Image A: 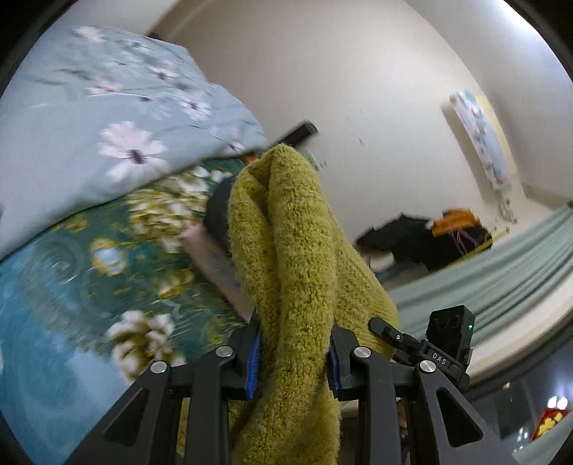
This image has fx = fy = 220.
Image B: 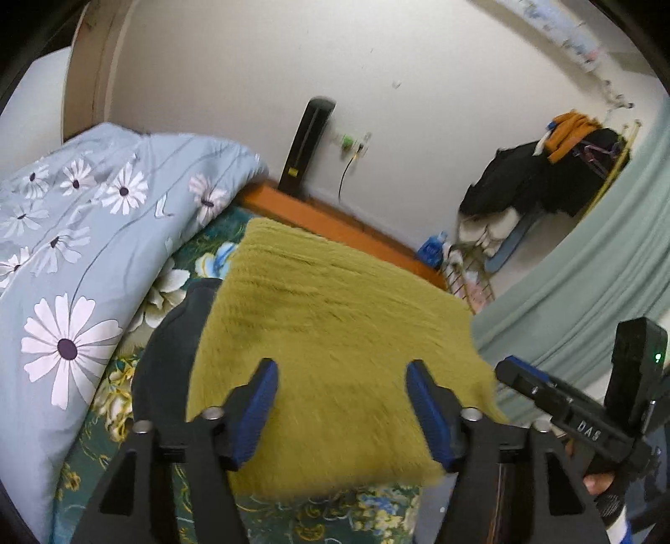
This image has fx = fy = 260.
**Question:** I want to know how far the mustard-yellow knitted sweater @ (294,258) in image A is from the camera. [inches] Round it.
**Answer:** ~4 inches.

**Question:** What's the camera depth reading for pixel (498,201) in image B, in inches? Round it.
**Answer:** ~49 inches.

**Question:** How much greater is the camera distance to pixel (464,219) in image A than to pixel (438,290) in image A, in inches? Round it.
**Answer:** ~7 inches.

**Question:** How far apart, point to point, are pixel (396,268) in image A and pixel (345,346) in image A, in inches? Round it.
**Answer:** ~79 inches.

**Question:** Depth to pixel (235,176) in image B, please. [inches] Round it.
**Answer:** ~25 inches.

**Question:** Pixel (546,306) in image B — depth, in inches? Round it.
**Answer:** ~31 inches.

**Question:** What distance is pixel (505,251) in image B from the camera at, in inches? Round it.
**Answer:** ~57 inches.

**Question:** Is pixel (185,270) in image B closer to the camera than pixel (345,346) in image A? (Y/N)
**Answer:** N.

